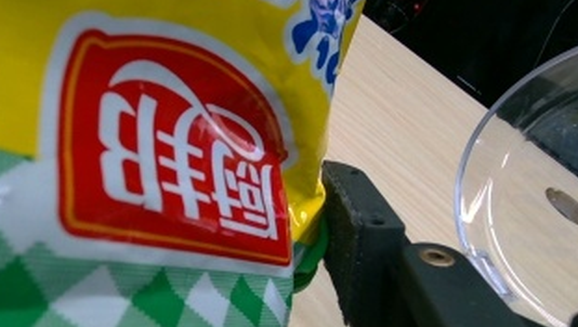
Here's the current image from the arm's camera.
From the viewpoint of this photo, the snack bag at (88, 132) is 4.5 centimetres away.
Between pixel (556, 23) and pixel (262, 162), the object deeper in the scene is pixel (556, 23).
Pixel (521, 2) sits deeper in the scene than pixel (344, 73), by 122.7 centimetres.
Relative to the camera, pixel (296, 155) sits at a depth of 8.1 centimetres.
